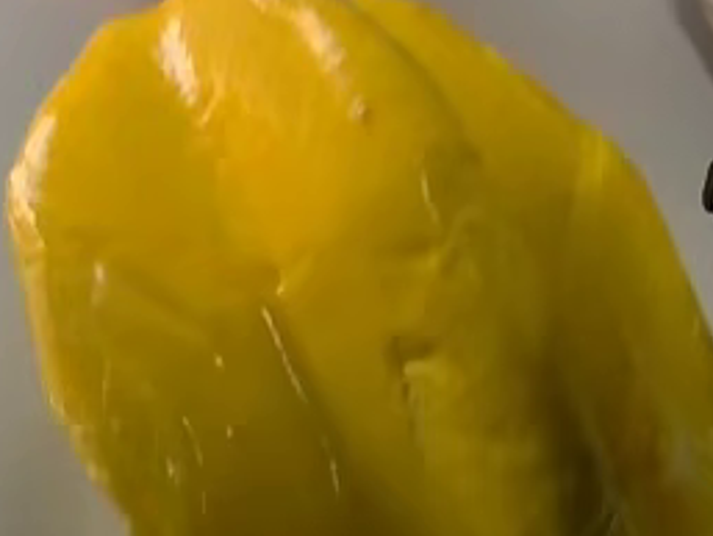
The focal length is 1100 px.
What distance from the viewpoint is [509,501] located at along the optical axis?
84 mm

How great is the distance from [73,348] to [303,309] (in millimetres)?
24

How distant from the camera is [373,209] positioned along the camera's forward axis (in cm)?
8.6

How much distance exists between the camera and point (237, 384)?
0.091 m

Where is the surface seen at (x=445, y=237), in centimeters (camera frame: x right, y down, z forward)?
(0.7, -0.2, 8.5)

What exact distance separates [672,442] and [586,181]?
0.025m

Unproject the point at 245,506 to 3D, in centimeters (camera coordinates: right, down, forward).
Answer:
(-0.9, 1.9, 9.0)

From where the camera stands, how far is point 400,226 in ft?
0.281

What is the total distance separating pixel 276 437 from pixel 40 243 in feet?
0.104

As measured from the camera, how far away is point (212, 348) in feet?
0.303

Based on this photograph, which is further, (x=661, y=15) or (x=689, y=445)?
(x=661, y=15)

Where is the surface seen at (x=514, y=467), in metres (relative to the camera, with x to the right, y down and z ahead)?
(0.011, 0.014, 0.085)

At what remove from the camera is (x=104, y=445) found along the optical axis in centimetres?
9.7

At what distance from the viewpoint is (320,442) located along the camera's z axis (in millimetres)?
88

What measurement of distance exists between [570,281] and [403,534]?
2.8cm

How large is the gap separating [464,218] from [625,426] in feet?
0.083

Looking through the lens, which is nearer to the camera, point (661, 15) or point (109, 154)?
point (109, 154)

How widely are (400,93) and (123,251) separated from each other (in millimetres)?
29

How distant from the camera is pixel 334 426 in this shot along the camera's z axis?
87 millimetres

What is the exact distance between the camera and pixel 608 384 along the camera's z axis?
0.098 meters

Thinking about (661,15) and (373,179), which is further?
(661,15)
